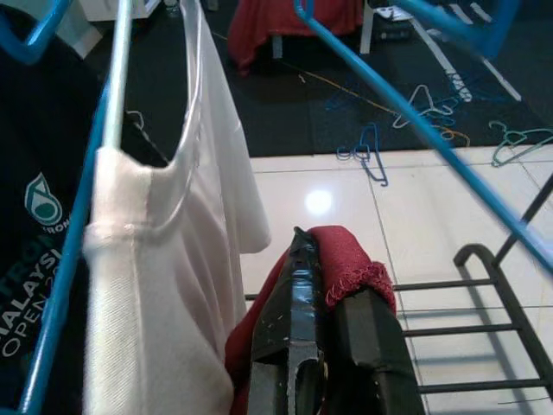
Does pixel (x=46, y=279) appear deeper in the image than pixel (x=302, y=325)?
yes

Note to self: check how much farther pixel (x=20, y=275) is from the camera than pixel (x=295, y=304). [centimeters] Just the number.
20.7

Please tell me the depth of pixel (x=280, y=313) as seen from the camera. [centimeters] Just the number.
6.7

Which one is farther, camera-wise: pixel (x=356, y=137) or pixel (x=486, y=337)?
pixel (x=356, y=137)

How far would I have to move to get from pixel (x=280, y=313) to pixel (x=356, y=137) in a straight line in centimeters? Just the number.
125.4

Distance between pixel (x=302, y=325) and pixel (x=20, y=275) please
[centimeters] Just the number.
29.8

